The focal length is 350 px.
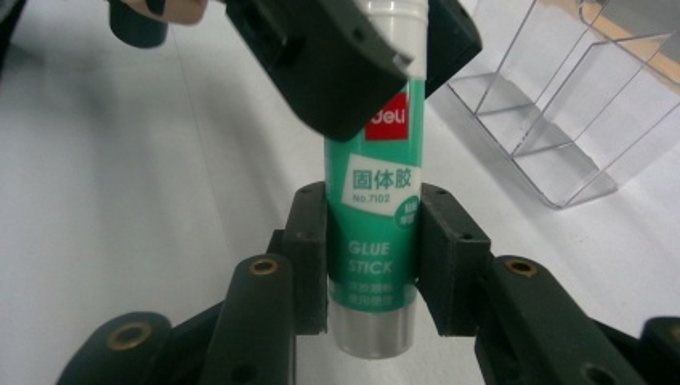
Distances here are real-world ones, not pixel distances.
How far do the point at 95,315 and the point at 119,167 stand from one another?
0.081 m

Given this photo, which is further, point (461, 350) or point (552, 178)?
point (552, 178)

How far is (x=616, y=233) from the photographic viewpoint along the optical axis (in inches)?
7.78

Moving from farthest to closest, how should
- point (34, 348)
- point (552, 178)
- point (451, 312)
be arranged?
1. point (552, 178)
2. point (34, 348)
3. point (451, 312)

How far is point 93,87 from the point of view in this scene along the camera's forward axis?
0.222 m

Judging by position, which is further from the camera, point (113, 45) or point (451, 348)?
point (113, 45)

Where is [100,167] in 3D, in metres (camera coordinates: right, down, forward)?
(-0.129, -0.013, 0.187)

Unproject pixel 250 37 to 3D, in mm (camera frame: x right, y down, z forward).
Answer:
(-19, -34, 76)

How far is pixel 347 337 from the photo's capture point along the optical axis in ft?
0.279

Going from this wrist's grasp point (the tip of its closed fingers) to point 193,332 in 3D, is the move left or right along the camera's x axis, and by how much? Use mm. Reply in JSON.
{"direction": "left", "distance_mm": 34}

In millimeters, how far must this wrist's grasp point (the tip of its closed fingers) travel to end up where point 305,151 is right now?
106

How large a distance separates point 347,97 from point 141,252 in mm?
141

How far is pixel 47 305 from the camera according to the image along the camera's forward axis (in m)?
0.143

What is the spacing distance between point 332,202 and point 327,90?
0.082 feet

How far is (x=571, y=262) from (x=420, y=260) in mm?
146

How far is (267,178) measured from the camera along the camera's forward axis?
7.66 inches

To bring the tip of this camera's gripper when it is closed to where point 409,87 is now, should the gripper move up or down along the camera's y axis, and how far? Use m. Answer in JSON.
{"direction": "up", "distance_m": 0.028}

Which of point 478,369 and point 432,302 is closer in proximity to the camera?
point 432,302

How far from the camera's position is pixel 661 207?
21.4cm

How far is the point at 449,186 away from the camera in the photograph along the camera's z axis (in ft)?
0.673

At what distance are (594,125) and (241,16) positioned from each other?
0.178m

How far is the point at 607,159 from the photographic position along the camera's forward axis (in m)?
0.184

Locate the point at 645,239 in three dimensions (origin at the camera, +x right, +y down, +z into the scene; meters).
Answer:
(0.174, 0.027, 0.197)

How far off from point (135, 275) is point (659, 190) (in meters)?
0.307

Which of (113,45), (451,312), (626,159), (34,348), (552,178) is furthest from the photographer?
(113,45)

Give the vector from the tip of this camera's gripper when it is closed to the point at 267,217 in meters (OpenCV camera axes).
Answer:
(-0.046, 0.007, 0.068)

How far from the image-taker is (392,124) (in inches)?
2.87
